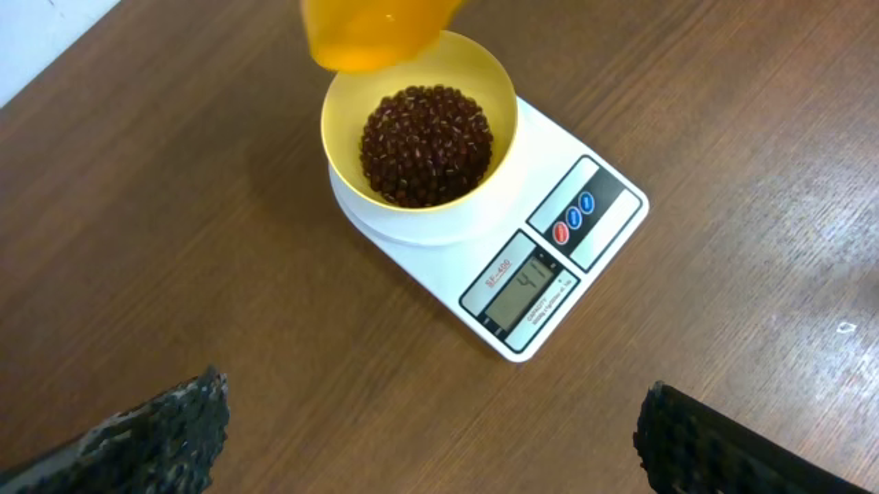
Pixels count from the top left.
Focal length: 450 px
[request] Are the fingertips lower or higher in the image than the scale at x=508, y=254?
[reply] lower
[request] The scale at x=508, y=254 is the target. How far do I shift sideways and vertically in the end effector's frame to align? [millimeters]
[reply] right by 48mm, down by 68mm
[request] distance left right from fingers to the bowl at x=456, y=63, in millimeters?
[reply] right by 11mm
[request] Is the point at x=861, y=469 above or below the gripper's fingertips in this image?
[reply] below
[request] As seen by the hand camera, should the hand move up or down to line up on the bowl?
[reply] up
